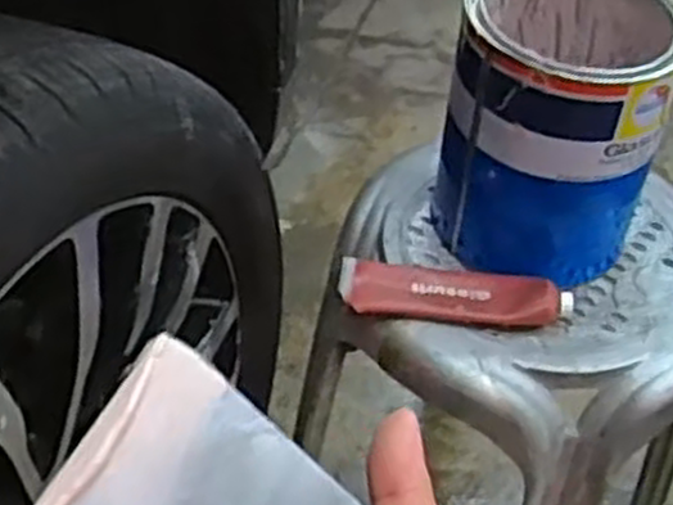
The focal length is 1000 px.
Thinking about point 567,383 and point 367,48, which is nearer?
point 567,383

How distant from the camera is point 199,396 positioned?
35.2 cm

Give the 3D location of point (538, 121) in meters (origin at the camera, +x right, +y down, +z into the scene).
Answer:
(0.139, -0.090, 0.681)

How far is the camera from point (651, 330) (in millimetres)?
762

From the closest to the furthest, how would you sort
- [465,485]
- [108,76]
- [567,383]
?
[108,76]
[567,383]
[465,485]

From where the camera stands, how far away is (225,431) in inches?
13.75

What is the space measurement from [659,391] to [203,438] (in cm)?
49.8

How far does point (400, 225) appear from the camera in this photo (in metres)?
0.831

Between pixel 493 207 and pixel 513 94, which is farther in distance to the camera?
pixel 493 207

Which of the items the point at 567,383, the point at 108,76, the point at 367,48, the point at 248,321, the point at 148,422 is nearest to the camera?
the point at 148,422

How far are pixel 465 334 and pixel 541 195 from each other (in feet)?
0.416

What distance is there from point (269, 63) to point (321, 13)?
111.8 centimetres

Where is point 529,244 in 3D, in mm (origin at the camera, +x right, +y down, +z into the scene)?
(156, -6, 801)

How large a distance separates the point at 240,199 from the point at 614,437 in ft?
1.159

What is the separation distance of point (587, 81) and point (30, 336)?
0.437 metres

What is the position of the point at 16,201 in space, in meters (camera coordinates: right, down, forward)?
(-0.169, -0.027, 0.543)

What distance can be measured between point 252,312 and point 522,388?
30.6 cm

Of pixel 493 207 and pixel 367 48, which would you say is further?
pixel 367 48

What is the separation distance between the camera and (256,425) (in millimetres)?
351

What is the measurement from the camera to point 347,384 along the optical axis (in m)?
1.232

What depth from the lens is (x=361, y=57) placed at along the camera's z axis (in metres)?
1.831

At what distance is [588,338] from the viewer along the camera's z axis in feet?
2.479

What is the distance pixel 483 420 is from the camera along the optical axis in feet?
2.388
